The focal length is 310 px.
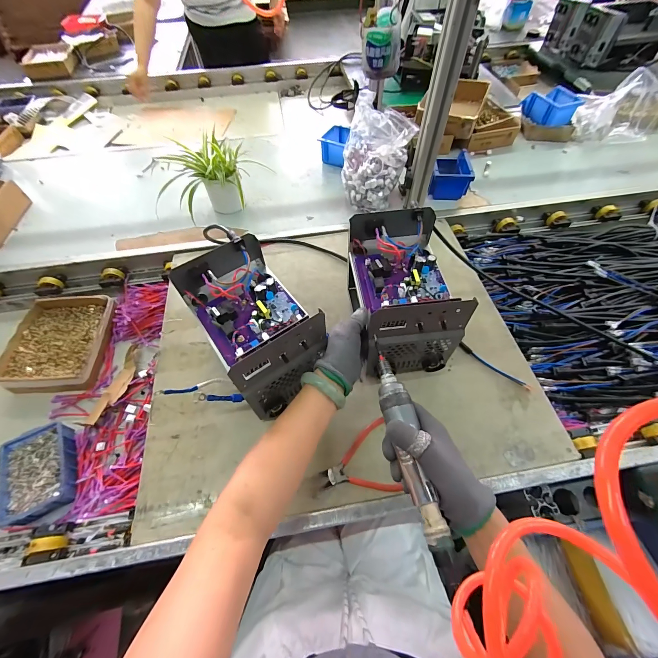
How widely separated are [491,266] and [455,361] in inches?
11.69

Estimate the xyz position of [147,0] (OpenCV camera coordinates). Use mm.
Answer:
(-662, -1197, 1123)

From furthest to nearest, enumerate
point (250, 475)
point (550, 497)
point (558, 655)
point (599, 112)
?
point (599, 112), point (550, 497), point (250, 475), point (558, 655)

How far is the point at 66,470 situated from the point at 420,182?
0.93m

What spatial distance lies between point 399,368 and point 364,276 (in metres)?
0.17

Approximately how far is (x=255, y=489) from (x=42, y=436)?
0.53 meters

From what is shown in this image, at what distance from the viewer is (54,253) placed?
0.84m

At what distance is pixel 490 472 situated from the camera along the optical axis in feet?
1.59

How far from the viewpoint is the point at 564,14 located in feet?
4.36

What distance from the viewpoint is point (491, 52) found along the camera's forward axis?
4.968 ft

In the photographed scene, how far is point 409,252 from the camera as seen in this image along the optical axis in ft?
1.66

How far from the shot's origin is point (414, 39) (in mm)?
1105

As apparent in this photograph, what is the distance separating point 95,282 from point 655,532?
3.958 feet

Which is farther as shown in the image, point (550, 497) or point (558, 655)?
point (550, 497)

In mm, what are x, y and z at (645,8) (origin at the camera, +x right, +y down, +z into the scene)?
(1258, -1275, 1226)

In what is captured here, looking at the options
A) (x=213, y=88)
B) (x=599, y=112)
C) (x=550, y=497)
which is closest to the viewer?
(x=550, y=497)

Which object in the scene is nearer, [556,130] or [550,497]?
[550,497]

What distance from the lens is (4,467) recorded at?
1.791ft

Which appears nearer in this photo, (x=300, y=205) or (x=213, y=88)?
(x=300, y=205)

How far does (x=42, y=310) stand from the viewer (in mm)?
749

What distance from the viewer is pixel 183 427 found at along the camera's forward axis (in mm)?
539

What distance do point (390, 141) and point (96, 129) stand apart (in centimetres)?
127.6

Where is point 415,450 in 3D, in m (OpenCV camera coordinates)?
(0.095, 0.132, 0.337)
